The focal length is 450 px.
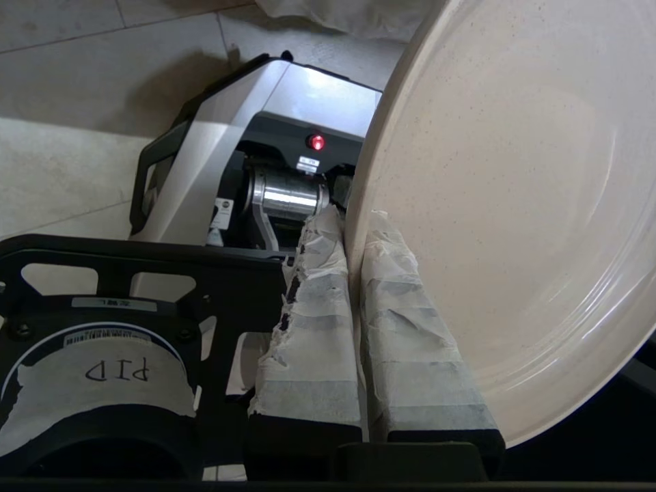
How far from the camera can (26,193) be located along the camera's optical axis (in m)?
0.895

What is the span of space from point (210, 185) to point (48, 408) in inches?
25.80

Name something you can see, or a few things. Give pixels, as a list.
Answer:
- round matte cream-beige plate (543, 204)

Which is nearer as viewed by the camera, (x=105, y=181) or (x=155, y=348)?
(x=155, y=348)

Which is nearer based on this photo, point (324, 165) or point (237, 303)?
point (237, 303)

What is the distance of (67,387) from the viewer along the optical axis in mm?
169

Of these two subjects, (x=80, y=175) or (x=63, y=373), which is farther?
(x=80, y=175)

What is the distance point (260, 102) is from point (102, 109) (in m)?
0.367

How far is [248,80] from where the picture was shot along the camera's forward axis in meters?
0.736

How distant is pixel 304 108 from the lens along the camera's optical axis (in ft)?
2.585

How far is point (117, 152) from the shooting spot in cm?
92.8

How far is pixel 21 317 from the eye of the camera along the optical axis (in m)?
0.194

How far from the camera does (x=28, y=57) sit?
0.797 m

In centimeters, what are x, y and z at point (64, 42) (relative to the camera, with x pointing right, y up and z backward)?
(-49.1, 38.0, -80.8)

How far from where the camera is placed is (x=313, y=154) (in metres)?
0.837

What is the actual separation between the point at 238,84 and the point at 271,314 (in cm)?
58.3

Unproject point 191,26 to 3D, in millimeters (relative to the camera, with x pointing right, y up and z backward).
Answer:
(-272, 436, -877)

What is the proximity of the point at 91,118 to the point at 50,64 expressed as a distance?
11.5cm
